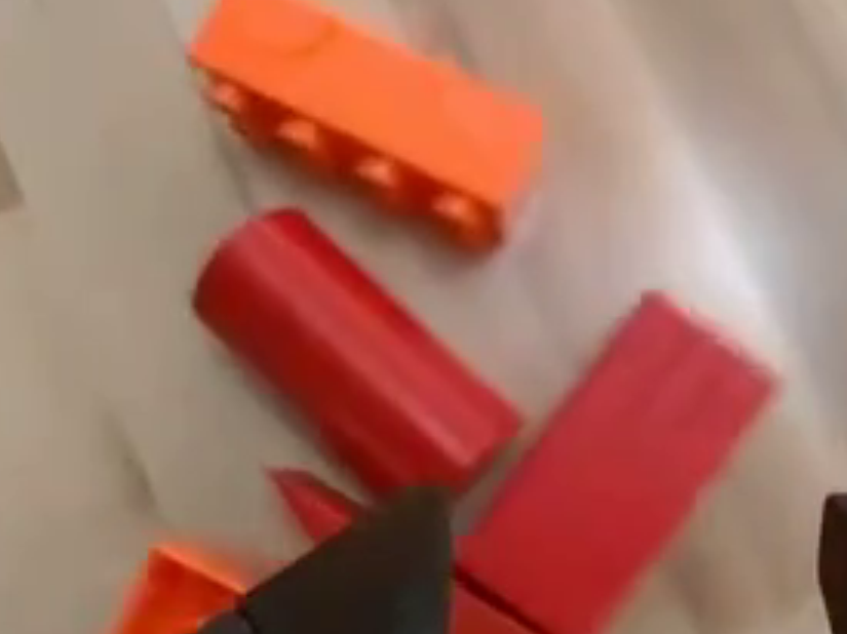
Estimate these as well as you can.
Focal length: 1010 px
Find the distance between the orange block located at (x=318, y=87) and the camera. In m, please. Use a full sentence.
The z-distance from the camera to the orange block located at (x=318, y=87) is 0.180 m.
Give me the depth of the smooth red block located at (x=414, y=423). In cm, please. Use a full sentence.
The estimated depth of the smooth red block located at (x=414, y=423) from the camera is 17.8 cm.
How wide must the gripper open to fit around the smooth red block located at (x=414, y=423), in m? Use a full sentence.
In reality, the smooth red block located at (x=414, y=423) is 0.027 m wide.
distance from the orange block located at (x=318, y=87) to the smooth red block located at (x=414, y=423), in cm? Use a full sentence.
Going straight from the orange block located at (x=318, y=87) to the smooth red block located at (x=414, y=423) covers 6.3 cm.
